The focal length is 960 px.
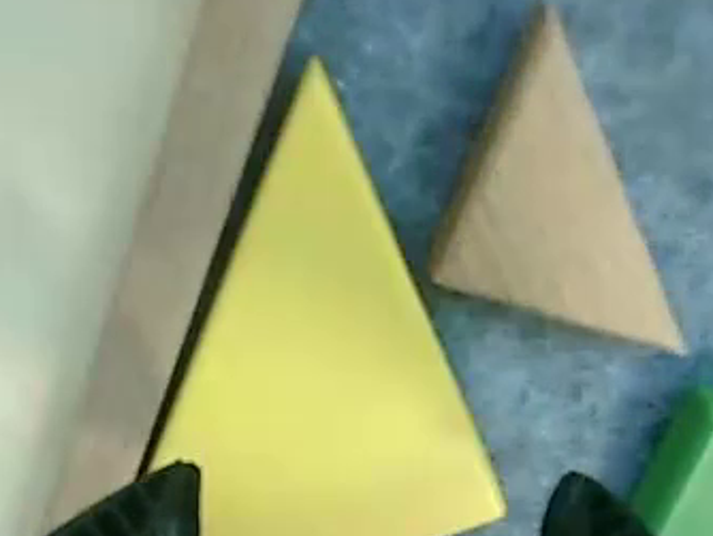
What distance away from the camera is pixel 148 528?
104 millimetres

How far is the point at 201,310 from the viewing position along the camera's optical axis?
128 millimetres

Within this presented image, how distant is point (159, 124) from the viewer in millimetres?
116

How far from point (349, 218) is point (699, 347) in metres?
0.05

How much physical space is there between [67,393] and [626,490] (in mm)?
82

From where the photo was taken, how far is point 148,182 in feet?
0.39

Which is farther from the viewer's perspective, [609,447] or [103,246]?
[609,447]

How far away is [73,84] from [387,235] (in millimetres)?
42

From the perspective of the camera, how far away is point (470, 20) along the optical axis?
0.12 m

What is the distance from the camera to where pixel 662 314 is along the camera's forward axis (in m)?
0.12

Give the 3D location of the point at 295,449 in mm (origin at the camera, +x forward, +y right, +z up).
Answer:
(129, -8, -25)

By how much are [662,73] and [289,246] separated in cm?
4.9

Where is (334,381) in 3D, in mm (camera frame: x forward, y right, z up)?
(125, -3, -15)

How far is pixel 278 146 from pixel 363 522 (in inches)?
2.15

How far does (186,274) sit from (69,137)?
0.88 inches

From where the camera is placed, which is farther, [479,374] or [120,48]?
[479,374]

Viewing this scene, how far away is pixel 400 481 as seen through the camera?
131 mm

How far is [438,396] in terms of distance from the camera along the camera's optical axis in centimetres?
12.7

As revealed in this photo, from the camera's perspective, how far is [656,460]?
0.14 meters

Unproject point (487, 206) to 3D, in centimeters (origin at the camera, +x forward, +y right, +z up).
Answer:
(11.6, 1.5, 0.7)
